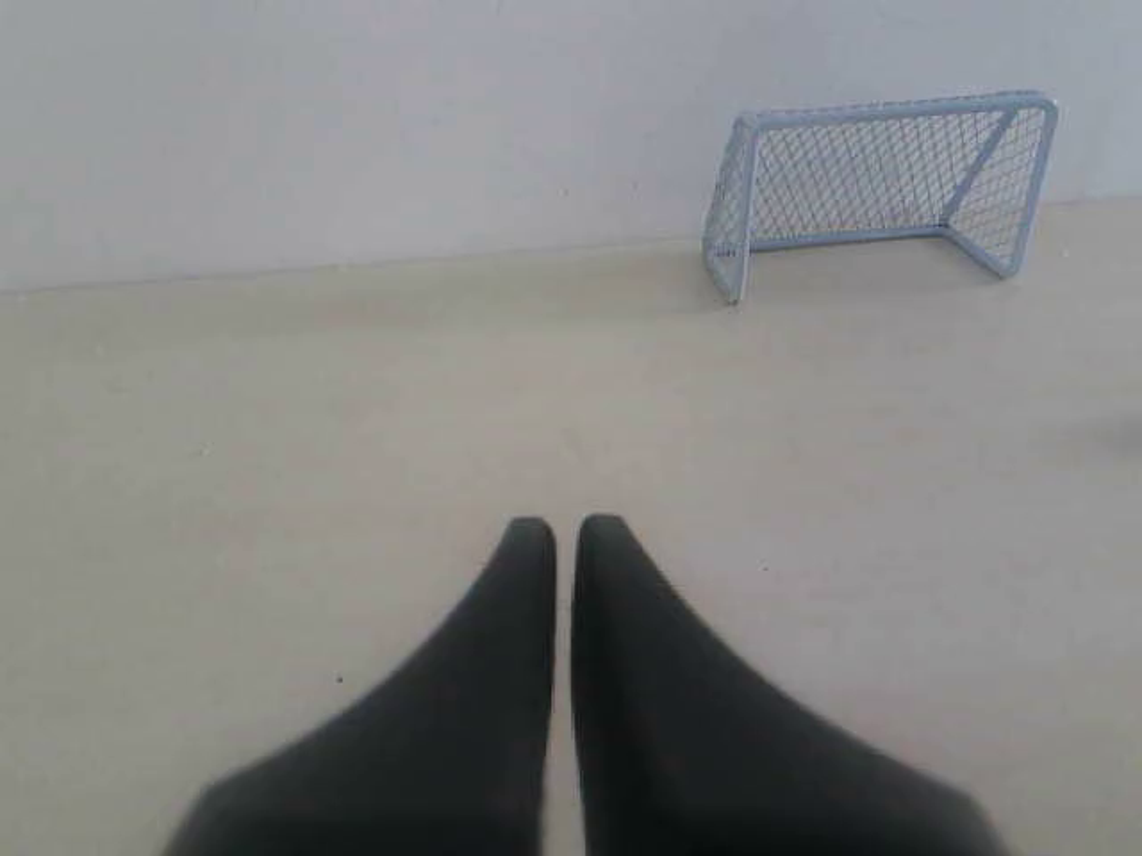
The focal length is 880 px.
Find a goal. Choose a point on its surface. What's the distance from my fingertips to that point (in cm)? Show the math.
Where the fingertips would meet: at (579, 622), depth ≈ 12.0 cm
Goal: at (884, 170), depth ≈ 66.3 cm
Ahead = object depth - fingertip depth = 66.3 - 12.0 = 54.3 cm
Right of the fingertips ≈ 23.6 cm
Down from the fingertips ≈ -19.6 cm
Distance = √(ahead² + right² + down²) = √(54.3² + 23.6² + (-19.6)²) = 62.4 cm
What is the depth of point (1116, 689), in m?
0.324
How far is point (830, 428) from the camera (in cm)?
47.4
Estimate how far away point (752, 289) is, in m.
0.622
